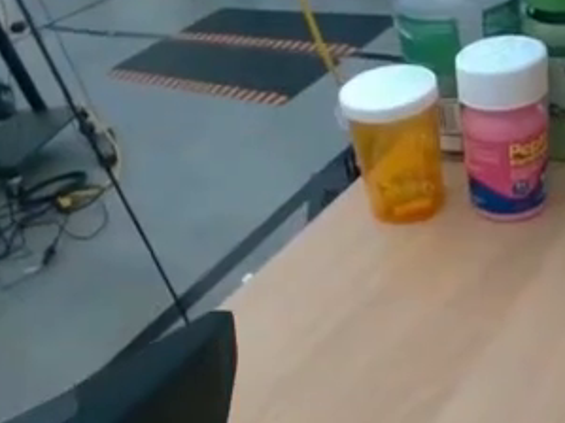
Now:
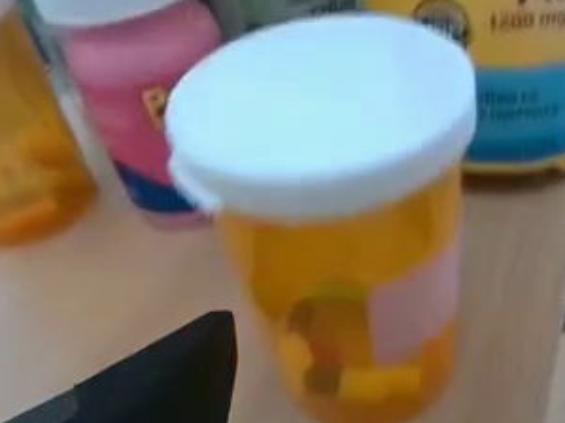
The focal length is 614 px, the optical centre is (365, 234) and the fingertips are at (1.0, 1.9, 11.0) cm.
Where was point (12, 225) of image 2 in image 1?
[404, 211]
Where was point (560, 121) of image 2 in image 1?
out of view
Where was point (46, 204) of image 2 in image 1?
[426, 201]
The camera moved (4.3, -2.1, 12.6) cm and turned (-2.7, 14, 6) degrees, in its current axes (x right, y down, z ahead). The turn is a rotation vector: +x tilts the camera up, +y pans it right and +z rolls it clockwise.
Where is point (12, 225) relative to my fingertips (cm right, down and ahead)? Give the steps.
In image 1: (404, 211)
Lens distortion: small
With the camera's turn undone = (404, 211) rotated by (2.7, -14, -6) degrees = (249, 185)
Disparity in x = 249 - 12 = 237 px
Pixels from centre = 249 - 365 = -116 px
Depth = (focal length * move right - pixels from centre * move ahead) / disparity = (614 * 4.3 - (-116) * 12.6) / 237 = (2640.2 - (-1461.6)) / 237 = 4101.8 / 237 = 17.3 cm
Right of the camera ≈ -10.1 cm
Down from the camera ≈ -0.2 cm
From the fingertips = (right, down, depth) - fingertips = (-10.1, -0.2, 17.3) - (1.0, 1.9, 11.0) = (-11.1, -2.1, 6.3) cm
Between the fingers? no
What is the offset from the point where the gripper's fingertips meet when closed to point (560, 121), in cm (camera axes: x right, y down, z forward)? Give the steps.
In image 1: out of view, so can't triangulate
Depth ≈ 15.0 cm
Right of the camera = (x - centre x) * depth / focal length = (560 - 365) * 15.0 / 614 = 4.8 cm
Down from the camera = (y - centre y) * depth / focal length = (121 - 234) * 15.0 / 614 = -2.8 cm
From the fingertips = (right, down, depth) - fingertips = (4.8, -2.8, 15.0) - (1.0, 1.9, 11.0) = (3.8, -4.7, 4.0) cm
Between the fingers? no
